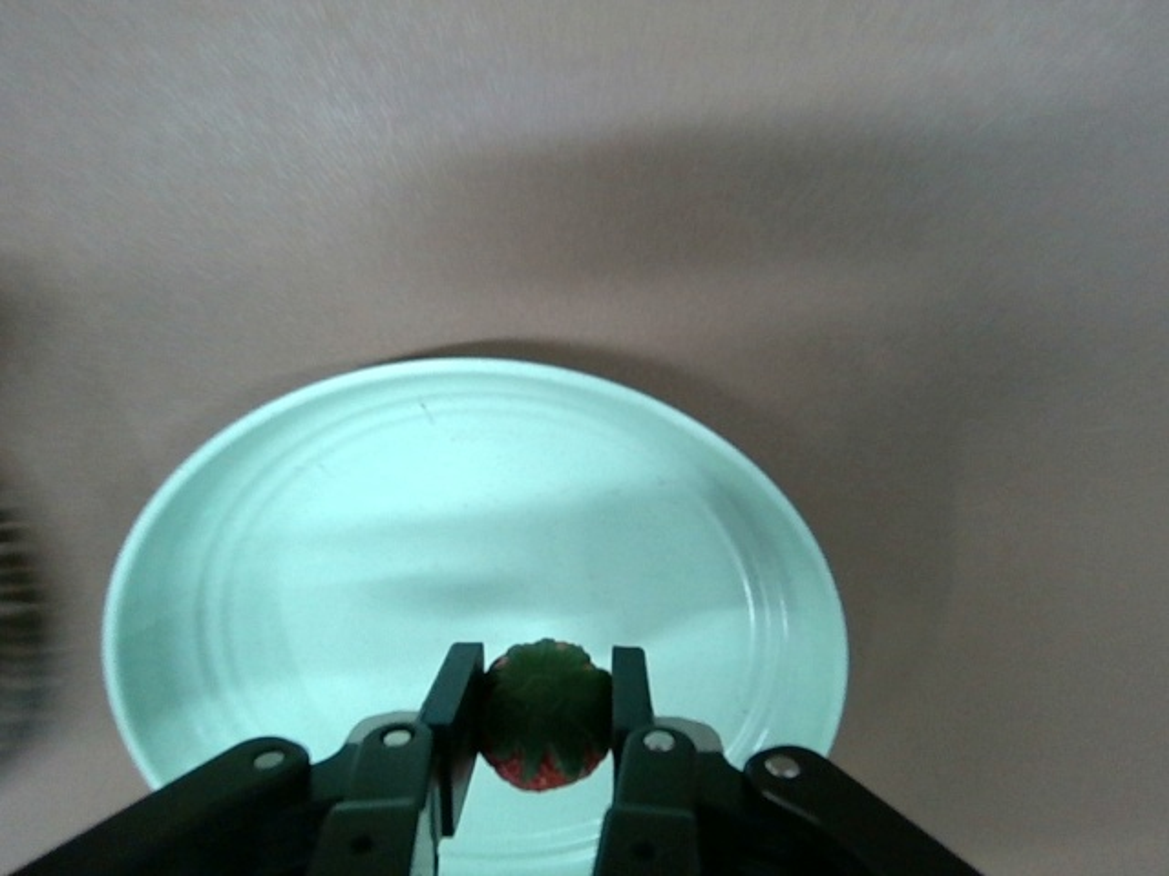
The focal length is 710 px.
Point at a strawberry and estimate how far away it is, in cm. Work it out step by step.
Pixel: (545, 716)
Edges: (545, 639), (545, 789)
Span in pixels = 789 - 639 = 150 px
True span ≈ 3.0 cm
Distance from the camera = focal length × true span / span in pixels = 710 × 3.0 / 150 = 14.2 cm
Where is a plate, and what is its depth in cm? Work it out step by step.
Pixel: (404, 510)
Edges: (113, 580), (821, 553)
Span in pixels = √((821 - 113)² + (580 - 553)²) = 709 px
True span ≈ 17.8 cm
Distance from the camera = focal length × true span / span in pixels = 710 × 17.8 / 709 = 17.8 cm
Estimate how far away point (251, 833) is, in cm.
10.2
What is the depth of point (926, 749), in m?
0.24
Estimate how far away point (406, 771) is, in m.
0.11
